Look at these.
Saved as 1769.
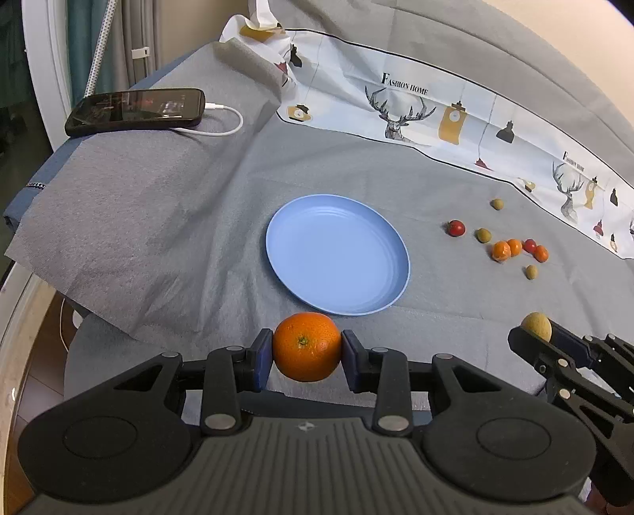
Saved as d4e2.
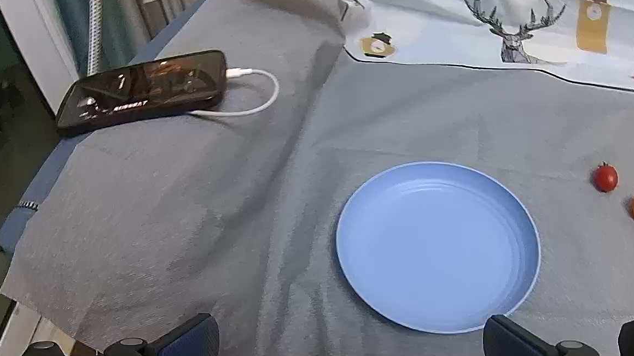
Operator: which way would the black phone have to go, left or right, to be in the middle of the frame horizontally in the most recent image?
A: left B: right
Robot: B
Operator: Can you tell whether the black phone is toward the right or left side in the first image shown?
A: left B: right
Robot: A
